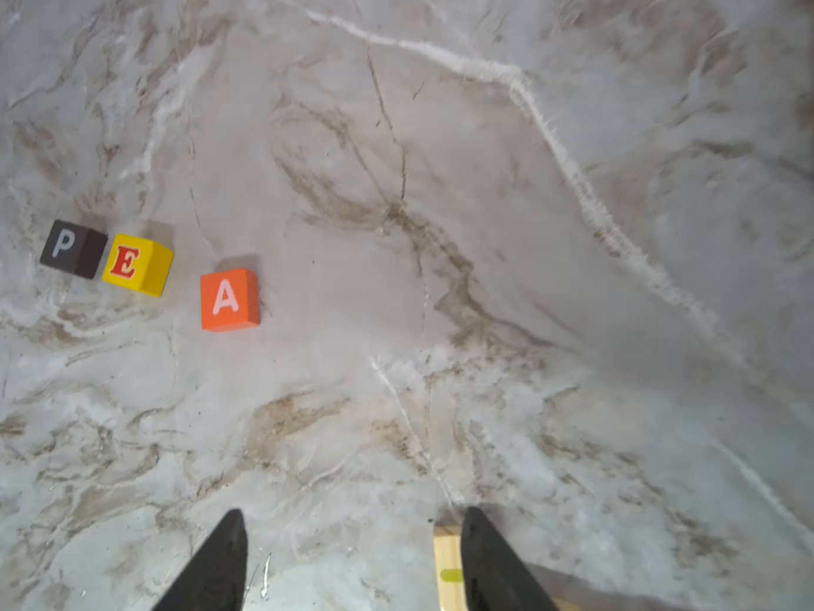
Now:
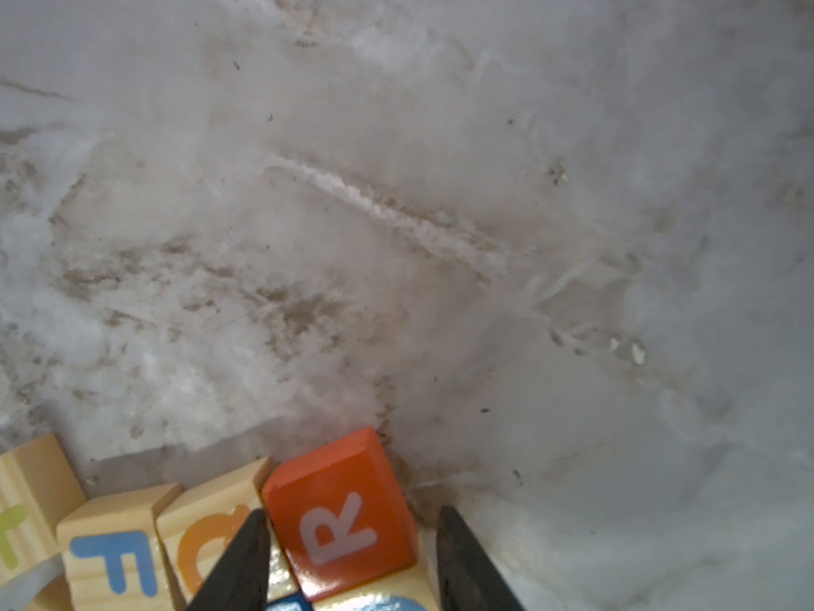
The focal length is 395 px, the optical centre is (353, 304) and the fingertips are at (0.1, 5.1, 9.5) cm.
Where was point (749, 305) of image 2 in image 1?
out of view
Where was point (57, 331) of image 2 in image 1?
[521, 464]
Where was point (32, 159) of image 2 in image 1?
[546, 360]
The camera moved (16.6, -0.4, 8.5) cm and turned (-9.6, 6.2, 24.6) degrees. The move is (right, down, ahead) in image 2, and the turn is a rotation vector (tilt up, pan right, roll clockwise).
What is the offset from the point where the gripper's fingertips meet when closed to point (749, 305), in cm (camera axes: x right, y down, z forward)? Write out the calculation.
Match in image 1: out of view, so can't triangulate
Depth: about 9.5 cm
Right of the camera = (x - centre x) * depth / focal length = (749 - 353) * 9.5 / 395 = 9.5 cm
Down from the camera = (y - centre y) * depth / focal length = (305 - 304) * 9.5 / 395 = 0.0 cm
From the fingertips = (right, down, depth) - fingertips = (9.5, 0.0, 9.5) - (0.1, 5.1, 9.5) = (9.4, -5.1, 0.0) cm
If I closed now, would that point be between the fingertips? no
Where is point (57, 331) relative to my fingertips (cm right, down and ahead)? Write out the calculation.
Match in image 1: (521, 464)
Lens distortion: small
Corrected for the turn = (521, 464) rotated by (9.6, -6.2, -24.6) degrees = (502, 320)
Disparity in x = 502 - 57 = 445 px
Pixels from centre = 502 - 353 = 149 px
Depth = (focal length * move right - pixels from centre * move ahead) / disparity = (395 * 16.6 - 149 * 8.5) / 445 = (6557 - 1266.5) / 445 = 5290.5 / 445 = 11.9 cm
Right of the camera = (x - centre x) * depth / focal length = (57 - 353) * 11.9 / 395 = -8.9 cm
Down from the camera = (y - centre y) * depth / focal length = (331 - 304) * 11.9 / 395 = 0.8 cm
From the fingertips = (right, down, depth) - fingertips = (-8.9, 0.8, 11.9) - (0.1, 5.1, 9.5) = (-9.0, -4.3, 2.4) cm
If I closed now, would that point be between the fingertips? no
